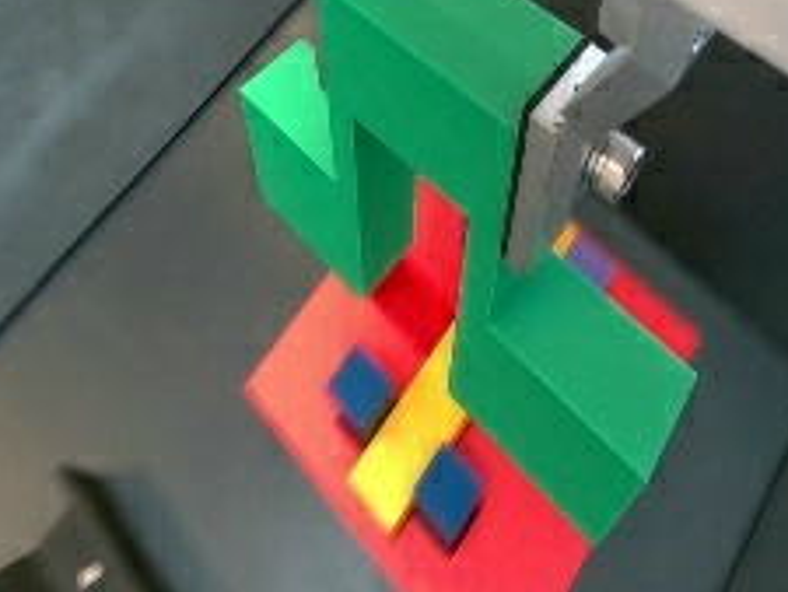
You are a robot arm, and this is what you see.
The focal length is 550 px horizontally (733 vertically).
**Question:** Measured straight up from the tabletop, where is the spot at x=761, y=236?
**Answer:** 2.7 in

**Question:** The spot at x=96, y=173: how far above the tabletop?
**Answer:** 0.9 in

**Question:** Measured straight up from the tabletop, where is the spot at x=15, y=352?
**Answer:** 0.0 in

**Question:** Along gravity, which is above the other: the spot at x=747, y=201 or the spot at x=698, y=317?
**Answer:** The spot at x=747, y=201

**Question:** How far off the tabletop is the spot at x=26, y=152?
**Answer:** 2.1 in

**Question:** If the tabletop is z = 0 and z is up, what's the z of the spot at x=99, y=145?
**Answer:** 1.2 in

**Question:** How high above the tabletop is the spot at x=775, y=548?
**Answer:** 0.7 in

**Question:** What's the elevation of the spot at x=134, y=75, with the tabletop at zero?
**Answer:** 1.6 in

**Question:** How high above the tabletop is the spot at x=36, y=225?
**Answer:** 1.0 in

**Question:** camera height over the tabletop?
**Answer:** 16.9 in

